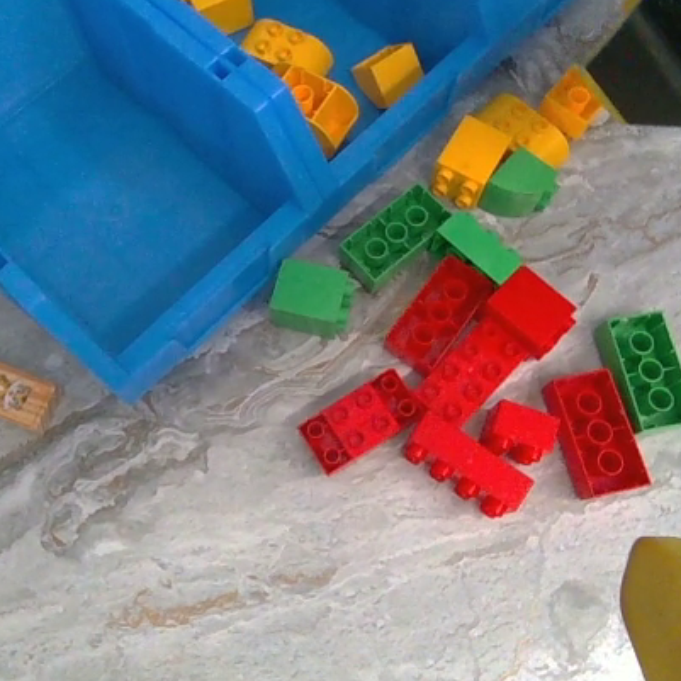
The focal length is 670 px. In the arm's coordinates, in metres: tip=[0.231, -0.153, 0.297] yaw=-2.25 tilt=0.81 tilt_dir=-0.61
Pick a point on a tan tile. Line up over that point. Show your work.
Tan tile: at (5, 394)
Spot straight below the gripper: (325, 580)
Error right in the image ≈ -0.182 m
Error up in the image ≈ 0.101 m
Image right, in the arm's axes = (cos(yaw), sin(yaw)) = (cos(-2.25), sin(-2.25)) = (-0.628, -0.778)
Image up, in the arm's axes = (-sin(yaw), cos(yaw)) = (0.778, -0.628)
Move = error right × image right + error up × image up = -0.182 × (-0.628, -0.778) + 0.101 × (0.778, -0.628) = (0.193, 0.078) m
Target = tip + move = (0.231, -0.153) + (0.193, 0.078) = (0.424, -0.075) m
Distance to move = √(0.193² + 0.078²) = 0.208 m
Lined up before the move (within 0.02 m)? 0.208 ≥ 0.02, so no
